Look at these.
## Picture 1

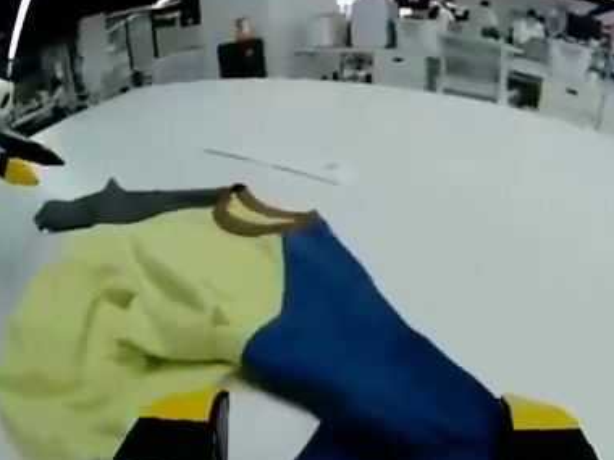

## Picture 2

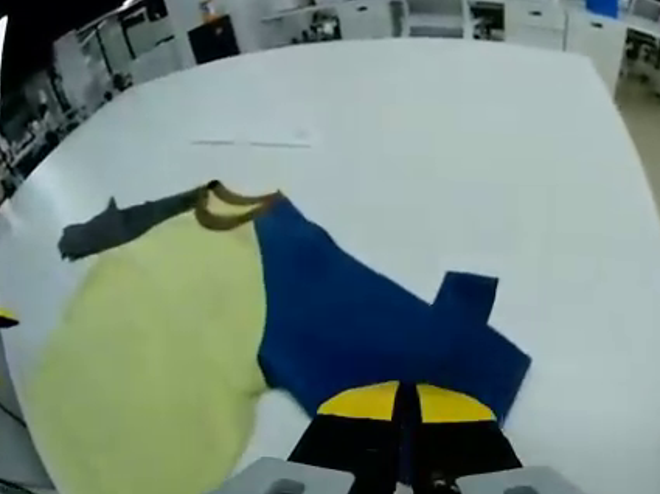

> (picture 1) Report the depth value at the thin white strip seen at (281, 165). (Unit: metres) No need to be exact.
That's 0.49 meters.
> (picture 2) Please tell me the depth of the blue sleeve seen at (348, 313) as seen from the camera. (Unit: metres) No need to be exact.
Estimated at 0.25 meters.
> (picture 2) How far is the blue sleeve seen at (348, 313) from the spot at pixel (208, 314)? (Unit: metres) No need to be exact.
Roughly 0.13 meters in a straight line.
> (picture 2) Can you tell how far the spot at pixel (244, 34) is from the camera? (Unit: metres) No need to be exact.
Its depth is about 2.40 meters.
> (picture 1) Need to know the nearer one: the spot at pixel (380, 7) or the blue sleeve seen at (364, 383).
Pretty sure it's the blue sleeve seen at (364, 383).
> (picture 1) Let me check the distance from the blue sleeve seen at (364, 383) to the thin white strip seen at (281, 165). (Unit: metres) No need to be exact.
Just about 0.37 meters.
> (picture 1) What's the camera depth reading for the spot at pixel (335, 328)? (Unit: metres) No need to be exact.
0.23 meters or so.
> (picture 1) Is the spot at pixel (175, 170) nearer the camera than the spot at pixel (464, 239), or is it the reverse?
Should be the spot at pixel (464, 239).
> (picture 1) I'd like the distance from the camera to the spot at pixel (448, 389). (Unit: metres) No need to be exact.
The spot at pixel (448, 389) sits about 0.17 meters away.
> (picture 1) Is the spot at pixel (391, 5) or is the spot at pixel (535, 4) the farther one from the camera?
I think the spot at pixel (535, 4).
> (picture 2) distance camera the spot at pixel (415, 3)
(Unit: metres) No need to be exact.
Roughly 1.65 meters from the viewpoint.
